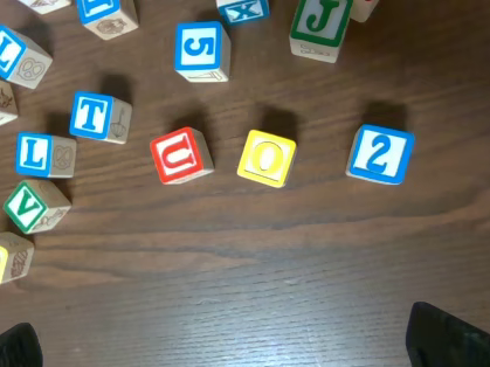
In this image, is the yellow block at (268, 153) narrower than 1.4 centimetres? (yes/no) no
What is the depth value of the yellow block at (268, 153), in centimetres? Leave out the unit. 23.3
